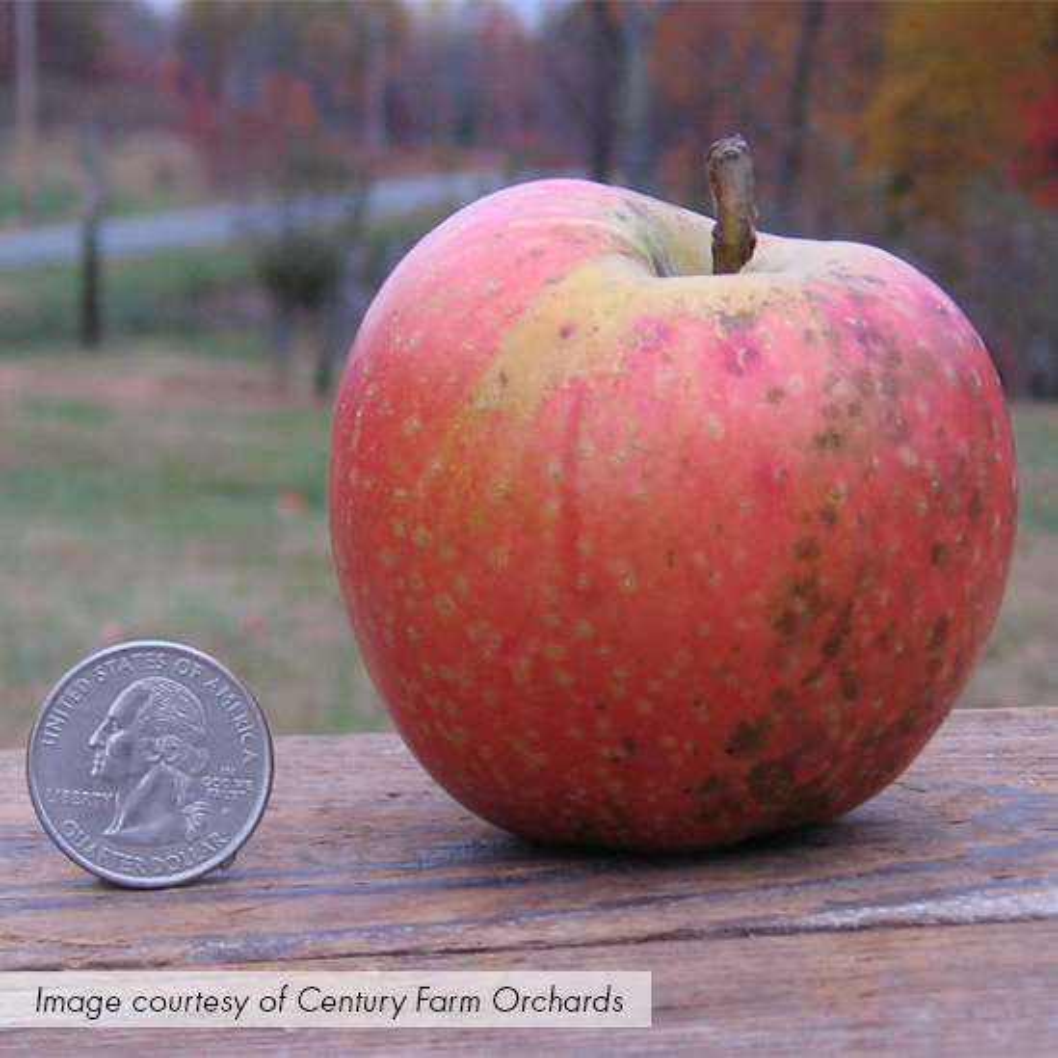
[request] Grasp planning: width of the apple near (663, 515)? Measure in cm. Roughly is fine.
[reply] 7 cm
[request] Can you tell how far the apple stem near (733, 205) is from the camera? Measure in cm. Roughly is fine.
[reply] 26 cm
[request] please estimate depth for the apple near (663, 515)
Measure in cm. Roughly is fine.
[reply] 24 cm
